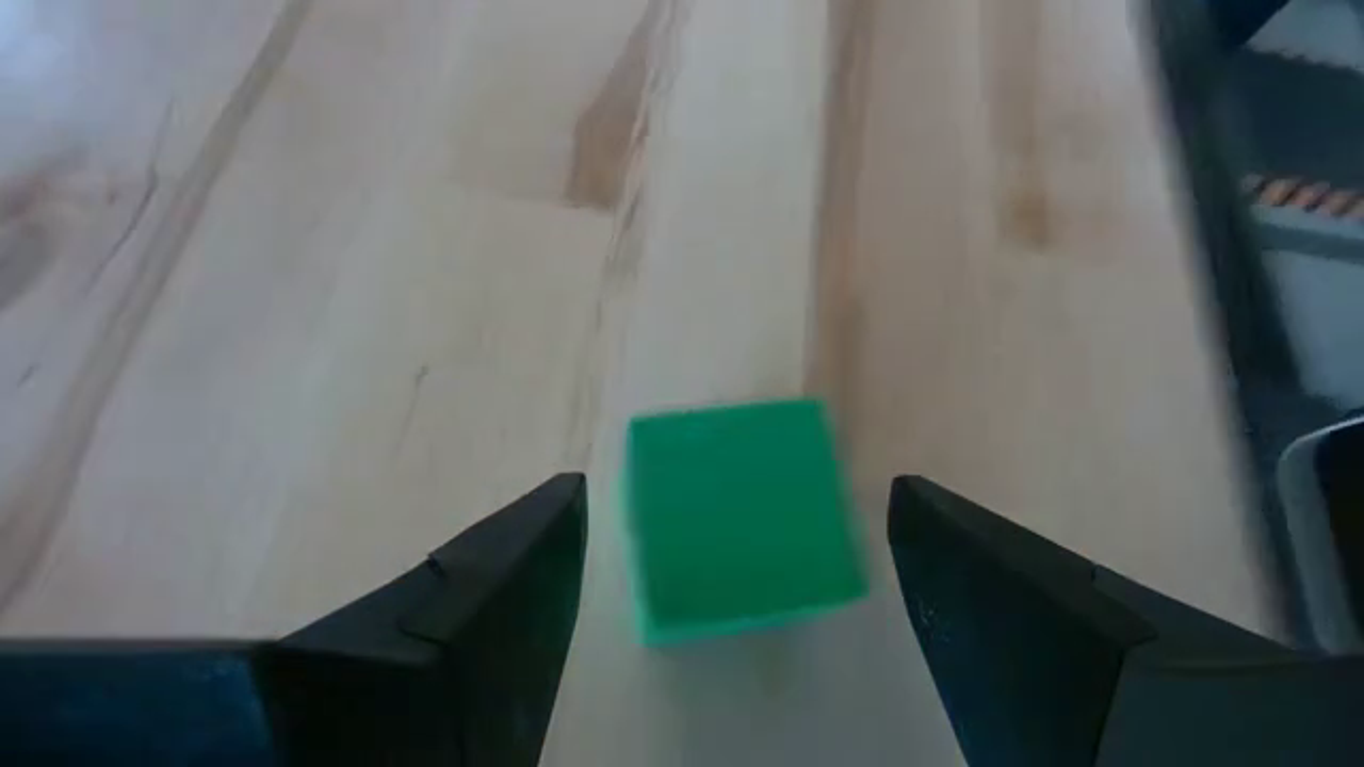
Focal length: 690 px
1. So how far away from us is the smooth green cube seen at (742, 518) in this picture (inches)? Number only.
3.9
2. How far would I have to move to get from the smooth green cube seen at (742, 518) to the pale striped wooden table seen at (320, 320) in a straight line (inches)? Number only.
3.6
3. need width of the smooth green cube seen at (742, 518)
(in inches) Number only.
1.3
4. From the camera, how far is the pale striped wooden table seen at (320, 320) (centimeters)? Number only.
13.4
